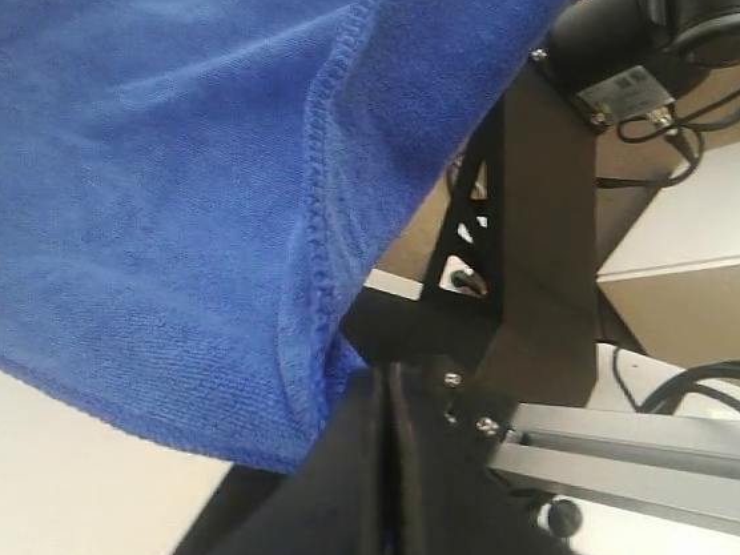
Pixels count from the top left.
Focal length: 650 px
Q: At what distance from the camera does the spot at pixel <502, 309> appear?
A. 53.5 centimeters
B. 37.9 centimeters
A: A
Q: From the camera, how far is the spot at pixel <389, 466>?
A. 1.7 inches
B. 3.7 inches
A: B
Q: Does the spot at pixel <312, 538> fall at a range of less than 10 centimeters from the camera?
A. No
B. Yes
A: B
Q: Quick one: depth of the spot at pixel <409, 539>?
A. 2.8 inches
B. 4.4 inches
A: A
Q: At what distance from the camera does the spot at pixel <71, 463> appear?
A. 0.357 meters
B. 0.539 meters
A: A
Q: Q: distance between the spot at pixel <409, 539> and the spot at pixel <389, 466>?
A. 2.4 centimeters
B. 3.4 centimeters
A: A
